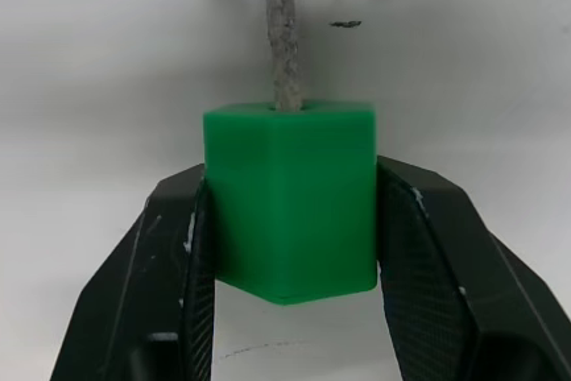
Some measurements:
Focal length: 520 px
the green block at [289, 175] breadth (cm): 2.6
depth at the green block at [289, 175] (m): 0.078
